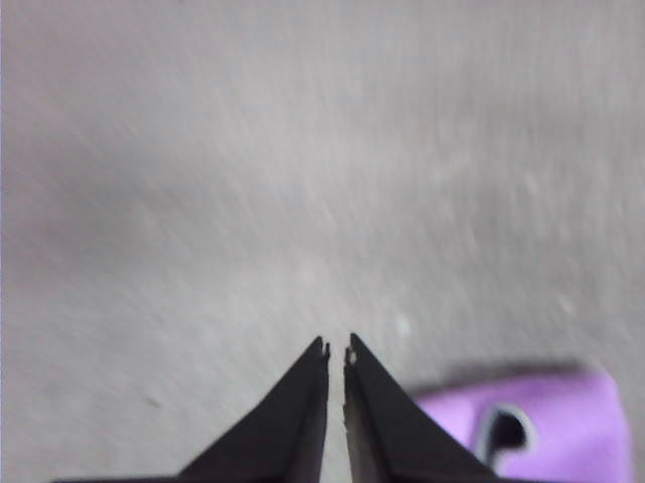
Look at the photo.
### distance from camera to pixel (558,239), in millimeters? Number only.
344

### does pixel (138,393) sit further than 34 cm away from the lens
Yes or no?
no

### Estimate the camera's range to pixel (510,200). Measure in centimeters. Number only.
34.2

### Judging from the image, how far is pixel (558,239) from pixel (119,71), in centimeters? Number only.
32.6

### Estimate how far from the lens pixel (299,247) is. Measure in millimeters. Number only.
295

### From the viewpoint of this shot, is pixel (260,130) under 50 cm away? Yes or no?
yes

